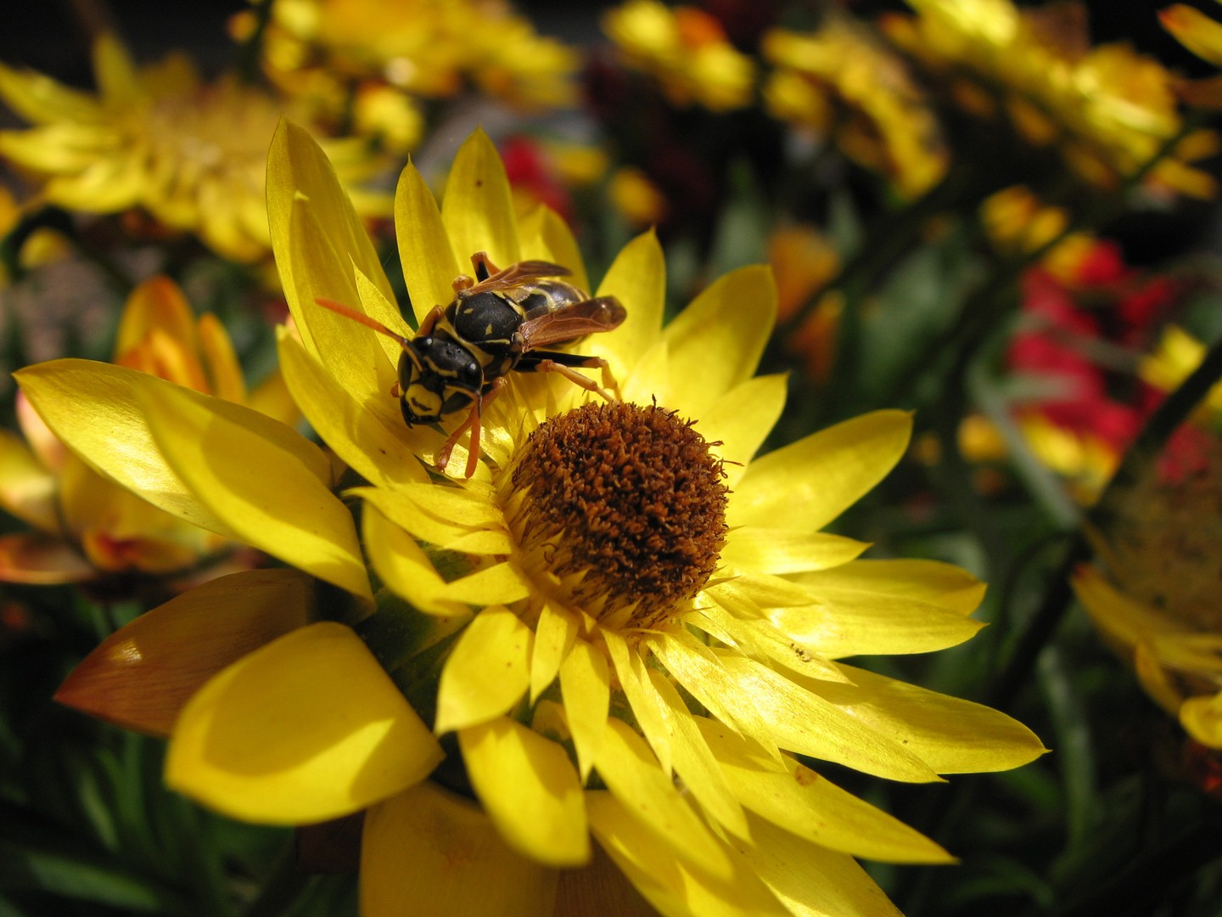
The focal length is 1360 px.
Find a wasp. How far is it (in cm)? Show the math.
Position in the image: (494, 342)
Edges: (391, 391), (611, 296)
Size in pixels = √((611 − 391)² + (391 − 296)²) = 240 px
Physical size ≈ 1.5 cm
Depth = focal length × physical size ÷ size in pixels = 1360 × 1.5 ÷ 240 = 8.5 cm
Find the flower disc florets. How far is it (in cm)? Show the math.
Position in the image: (619, 510)
Edges: (543, 424), (694, 593)
Size in pixels = √((694 − 543)² + (593 − 424)²) = 227 px
Physical size ≈ 1.4 cm
Depth = focal length × physical size ÷ size in pixels = 1360 × 1.4 ÷ 227 = 8.4 cm
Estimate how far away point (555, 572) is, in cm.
8.3
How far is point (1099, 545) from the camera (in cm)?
10.8
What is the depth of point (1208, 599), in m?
0.102
